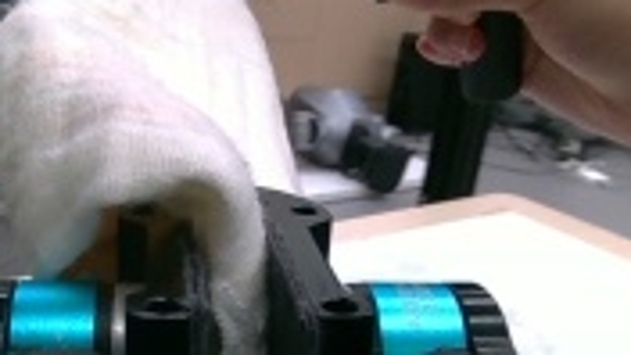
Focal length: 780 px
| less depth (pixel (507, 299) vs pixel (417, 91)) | pixel (507, 299) |
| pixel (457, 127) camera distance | 1.7 m |
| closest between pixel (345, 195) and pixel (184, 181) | pixel (184, 181) |
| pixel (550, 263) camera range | 0.7 m |
